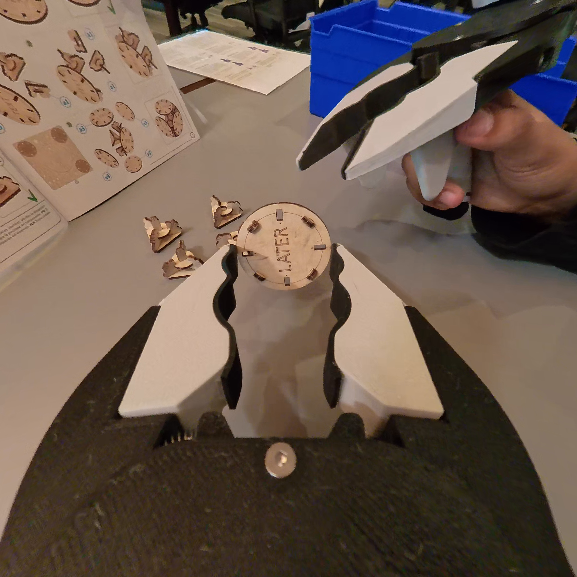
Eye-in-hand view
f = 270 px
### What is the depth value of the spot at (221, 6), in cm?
Roughly 280.0 cm.

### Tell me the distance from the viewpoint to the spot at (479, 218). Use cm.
Roughly 24.1 cm.

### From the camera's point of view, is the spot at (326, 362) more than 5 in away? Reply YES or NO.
YES.

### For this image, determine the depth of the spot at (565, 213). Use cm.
Roughly 20.1 cm.

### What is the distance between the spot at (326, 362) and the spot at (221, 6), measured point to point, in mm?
Roughly 4178 mm.

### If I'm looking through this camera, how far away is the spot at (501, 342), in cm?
Roughly 20.0 cm.

